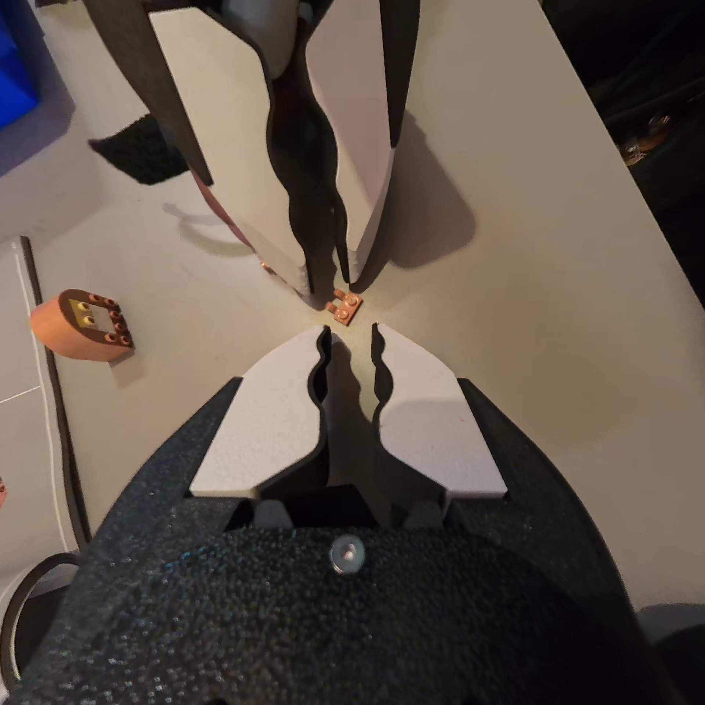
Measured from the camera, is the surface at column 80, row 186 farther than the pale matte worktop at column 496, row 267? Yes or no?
Yes
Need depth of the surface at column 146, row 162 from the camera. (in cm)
13.5
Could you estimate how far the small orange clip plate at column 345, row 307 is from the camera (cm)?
15.0
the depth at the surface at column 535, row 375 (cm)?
13.8
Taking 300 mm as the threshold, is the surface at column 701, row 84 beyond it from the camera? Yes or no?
No
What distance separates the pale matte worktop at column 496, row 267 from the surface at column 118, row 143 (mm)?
180
